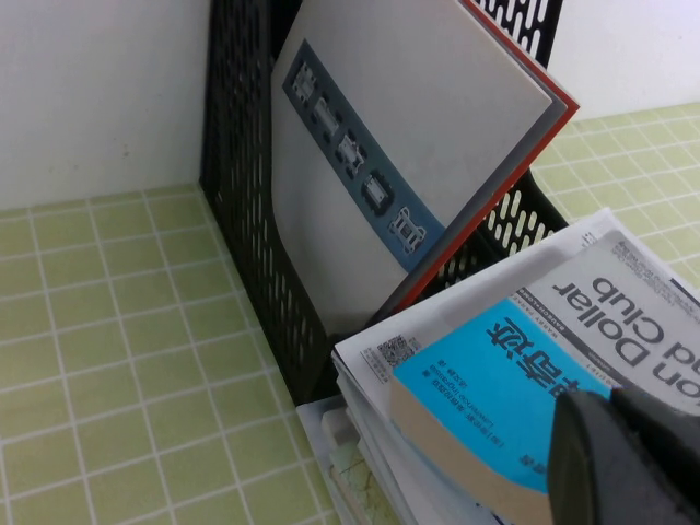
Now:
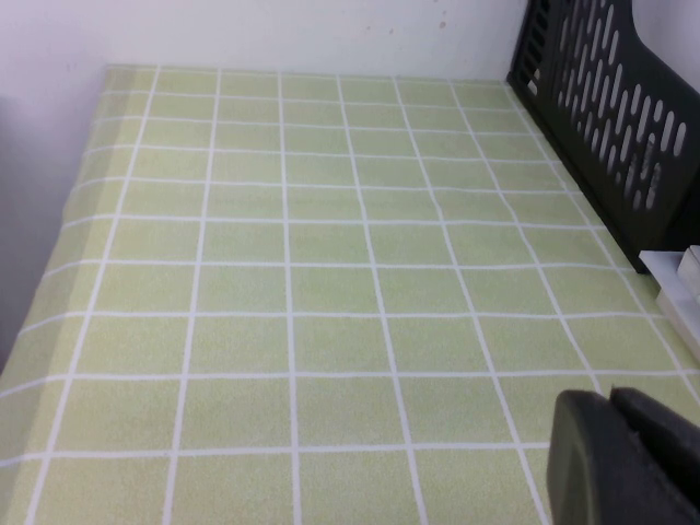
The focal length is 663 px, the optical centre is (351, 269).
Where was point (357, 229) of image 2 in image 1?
[66, 434]
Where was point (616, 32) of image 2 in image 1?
[265, 219]
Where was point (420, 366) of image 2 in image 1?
out of view
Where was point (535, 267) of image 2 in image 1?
[220, 435]
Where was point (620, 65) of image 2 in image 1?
[271, 248]
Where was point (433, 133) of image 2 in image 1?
[131, 279]
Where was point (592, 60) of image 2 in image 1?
[254, 225]
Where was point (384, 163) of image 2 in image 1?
[86, 334]
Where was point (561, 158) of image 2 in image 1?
[246, 287]
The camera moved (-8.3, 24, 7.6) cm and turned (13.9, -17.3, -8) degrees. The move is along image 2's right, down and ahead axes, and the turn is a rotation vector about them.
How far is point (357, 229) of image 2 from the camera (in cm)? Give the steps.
Match in image 1: (66, 434)
Lens distortion: small
Corrected for the turn = (66, 434) rotated by (-13.9, 17.3, 8) degrees = (237, 568)
Disparity in y = 568 - 229 = 339 px
Pixels from centre = 568 - 269 = 299 px
Depth = (focal length × move down - pixels from centre × move ahead) / disparity = (663 × 24 - 299 × 7.6) / 339 = (15912 - 2272.4) / 339 = 13639.6 / 339 = 40.2 cm
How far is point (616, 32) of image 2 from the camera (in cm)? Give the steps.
Match in image 1: (265, 219)
Lens distortion: small
Corrected for the turn = (265, 219) rotated by (-13.9, 17.3, 8) degrees = (464, 385)
Disparity in y = 385 - 32 = 353 px
Pixels from centre = 385 - 269 = 116 px
Depth = (focal length × move down - pixels from centre × move ahead) / disparity = (663 × 24 - 116 × 7.6) / 353 = (15912 - 881.6) / 353 = 15030.4 / 353 = 42.6 cm
